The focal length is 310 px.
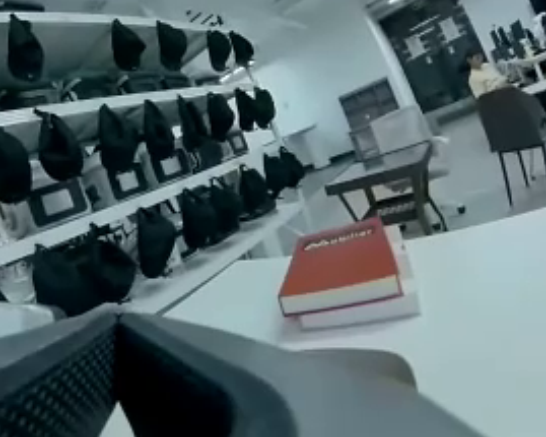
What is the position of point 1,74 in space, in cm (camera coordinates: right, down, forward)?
(-102.6, -56.3, 78.1)

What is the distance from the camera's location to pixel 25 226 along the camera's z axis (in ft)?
2.699

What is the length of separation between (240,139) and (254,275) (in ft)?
4.621

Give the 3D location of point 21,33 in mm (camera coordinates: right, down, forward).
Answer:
(-775, -612, 645)

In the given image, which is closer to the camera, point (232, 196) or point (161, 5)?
point (232, 196)

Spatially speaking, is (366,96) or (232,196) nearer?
(232,196)

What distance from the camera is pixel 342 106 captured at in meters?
5.147

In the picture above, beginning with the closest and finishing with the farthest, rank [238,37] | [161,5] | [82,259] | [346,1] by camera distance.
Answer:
[82,259], [238,37], [161,5], [346,1]

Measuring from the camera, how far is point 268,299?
2.121ft

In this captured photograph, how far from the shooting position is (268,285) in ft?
2.347

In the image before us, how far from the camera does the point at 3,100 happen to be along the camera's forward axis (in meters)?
0.764

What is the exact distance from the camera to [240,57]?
186.5 centimetres

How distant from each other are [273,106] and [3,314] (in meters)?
1.959

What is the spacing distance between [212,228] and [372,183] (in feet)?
3.771

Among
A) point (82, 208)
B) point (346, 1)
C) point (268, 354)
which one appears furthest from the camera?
point (346, 1)

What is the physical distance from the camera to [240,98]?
1.727 m

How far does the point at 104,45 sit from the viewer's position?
118.5 centimetres

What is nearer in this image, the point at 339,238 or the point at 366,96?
the point at 339,238

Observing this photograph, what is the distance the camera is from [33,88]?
2.863 feet

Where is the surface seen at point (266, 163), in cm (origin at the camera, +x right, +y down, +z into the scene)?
(-2.7, -31.2, 183.4)

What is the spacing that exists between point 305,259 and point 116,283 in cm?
60.3

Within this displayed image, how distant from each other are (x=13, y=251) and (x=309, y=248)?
77.7cm

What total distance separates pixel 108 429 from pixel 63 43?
4.612ft
